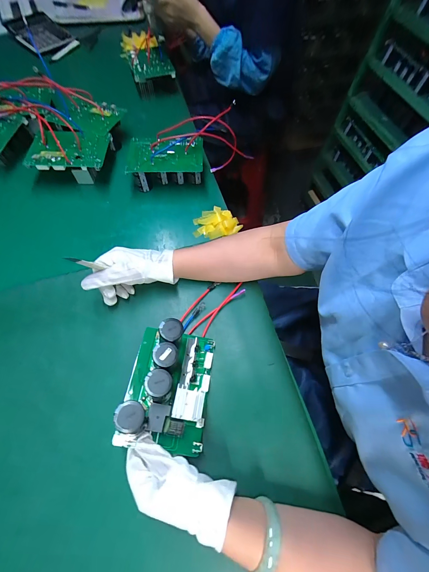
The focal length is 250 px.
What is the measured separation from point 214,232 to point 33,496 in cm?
47.2

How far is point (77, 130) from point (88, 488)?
2.122 ft

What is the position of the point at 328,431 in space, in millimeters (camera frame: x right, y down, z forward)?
(200, 254, 440)

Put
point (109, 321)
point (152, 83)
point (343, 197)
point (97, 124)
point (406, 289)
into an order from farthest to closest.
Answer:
point (152, 83) > point (97, 124) > point (109, 321) > point (343, 197) > point (406, 289)

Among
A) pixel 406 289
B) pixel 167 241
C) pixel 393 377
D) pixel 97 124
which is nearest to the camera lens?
pixel 406 289

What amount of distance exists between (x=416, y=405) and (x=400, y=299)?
10.0 cm

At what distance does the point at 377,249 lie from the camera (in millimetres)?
277

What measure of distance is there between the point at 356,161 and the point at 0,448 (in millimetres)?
1447

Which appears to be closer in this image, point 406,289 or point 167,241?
point 406,289

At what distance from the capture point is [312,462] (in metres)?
0.346

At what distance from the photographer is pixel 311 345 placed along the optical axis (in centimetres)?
47.8

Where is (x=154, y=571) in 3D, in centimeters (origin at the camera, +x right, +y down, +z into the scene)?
(-7.3, 34.7, 30.6)

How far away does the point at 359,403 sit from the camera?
0.945ft

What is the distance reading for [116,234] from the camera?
0.488 meters

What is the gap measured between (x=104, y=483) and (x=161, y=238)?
401mm

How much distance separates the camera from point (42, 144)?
520mm

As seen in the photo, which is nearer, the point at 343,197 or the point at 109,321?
the point at 343,197

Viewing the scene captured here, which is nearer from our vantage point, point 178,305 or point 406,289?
point 406,289

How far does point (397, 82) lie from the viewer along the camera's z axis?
2.794 feet

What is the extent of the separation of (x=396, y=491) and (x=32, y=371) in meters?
0.489

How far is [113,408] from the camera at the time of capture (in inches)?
15.30

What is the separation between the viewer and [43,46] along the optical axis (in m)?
0.779

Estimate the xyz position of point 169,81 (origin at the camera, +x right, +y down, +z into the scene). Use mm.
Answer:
(-121, -556, 687)
